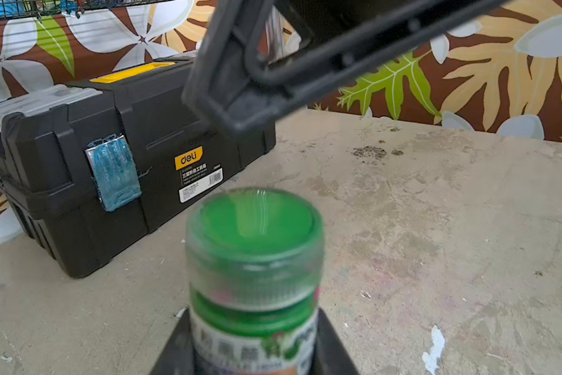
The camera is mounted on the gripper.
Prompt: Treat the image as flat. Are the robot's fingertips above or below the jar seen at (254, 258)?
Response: below

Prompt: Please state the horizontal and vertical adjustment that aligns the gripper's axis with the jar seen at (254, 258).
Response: 0 cm to the left / 4 cm up

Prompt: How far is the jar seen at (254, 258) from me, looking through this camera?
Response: roughly 6 cm

